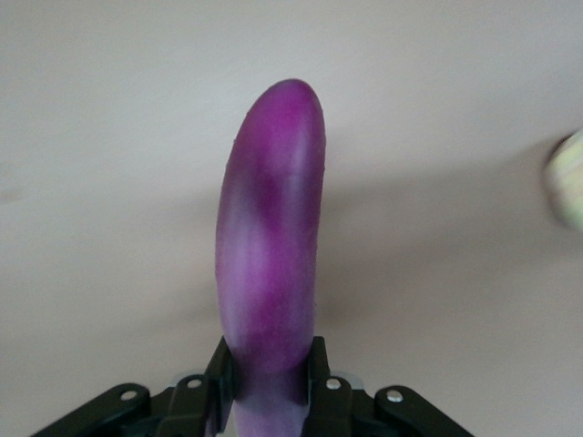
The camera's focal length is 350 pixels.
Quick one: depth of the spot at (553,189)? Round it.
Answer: approx. 29 cm
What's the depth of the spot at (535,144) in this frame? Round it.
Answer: approx. 28 cm
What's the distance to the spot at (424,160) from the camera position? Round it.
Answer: approx. 28 cm
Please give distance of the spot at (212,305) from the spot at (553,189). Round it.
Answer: approx. 29 cm
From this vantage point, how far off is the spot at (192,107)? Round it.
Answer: approx. 26 cm
